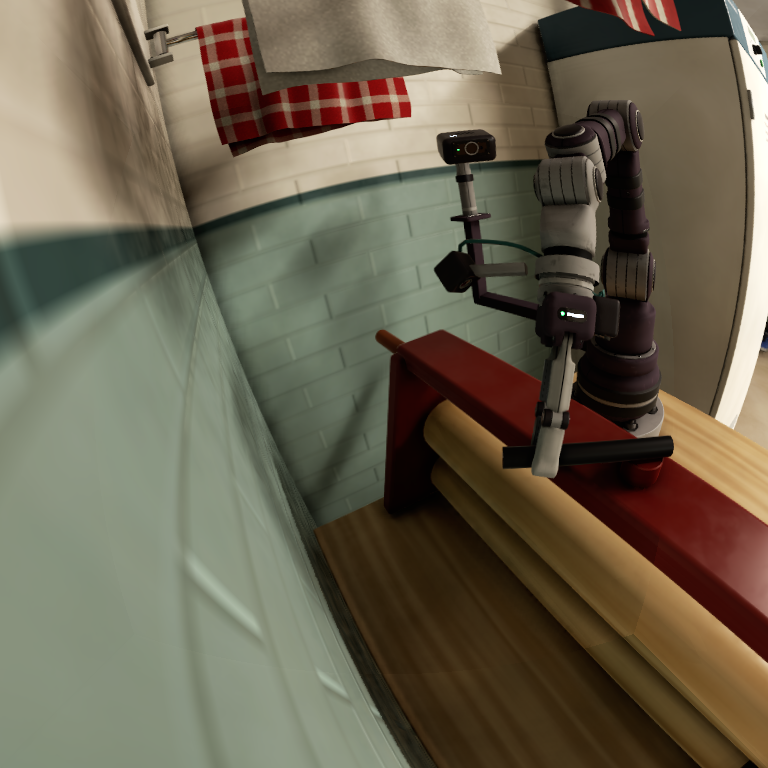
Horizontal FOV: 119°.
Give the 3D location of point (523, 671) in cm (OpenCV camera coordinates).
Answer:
(16.8, 34.7, 32.9)

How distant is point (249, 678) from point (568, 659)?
0.43 meters

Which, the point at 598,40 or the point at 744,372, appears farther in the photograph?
the point at 744,372

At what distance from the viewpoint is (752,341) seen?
2.528 feet

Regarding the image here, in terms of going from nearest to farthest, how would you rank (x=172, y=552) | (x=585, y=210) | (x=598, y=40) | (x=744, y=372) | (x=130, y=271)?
(x=172, y=552)
(x=130, y=271)
(x=585, y=210)
(x=598, y=40)
(x=744, y=372)

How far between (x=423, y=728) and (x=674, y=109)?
49.64 inches

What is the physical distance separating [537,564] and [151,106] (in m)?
0.78

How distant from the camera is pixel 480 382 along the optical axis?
0.38 metres

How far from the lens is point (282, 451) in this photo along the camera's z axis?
921 millimetres

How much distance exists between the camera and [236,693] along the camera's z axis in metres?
0.07

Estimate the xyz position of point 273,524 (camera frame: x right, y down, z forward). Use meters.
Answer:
(-0.099, 0.126, 0.304)

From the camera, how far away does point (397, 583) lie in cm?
48.3

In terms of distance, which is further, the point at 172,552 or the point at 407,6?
the point at 407,6

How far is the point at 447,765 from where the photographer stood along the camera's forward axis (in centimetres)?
24.6

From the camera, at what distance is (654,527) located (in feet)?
0.62

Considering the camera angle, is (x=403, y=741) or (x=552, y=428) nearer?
(x=552, y=428)

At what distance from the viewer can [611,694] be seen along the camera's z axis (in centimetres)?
26.4

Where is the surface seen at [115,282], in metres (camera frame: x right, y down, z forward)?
(-0.112, -0.042, 0.122)

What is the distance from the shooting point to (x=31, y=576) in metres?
0.03

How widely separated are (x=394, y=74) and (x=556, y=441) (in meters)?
0.35

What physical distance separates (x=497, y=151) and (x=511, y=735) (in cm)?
117.8

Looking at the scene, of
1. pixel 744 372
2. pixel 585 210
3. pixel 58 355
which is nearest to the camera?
pixel 58 355

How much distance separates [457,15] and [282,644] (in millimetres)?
509
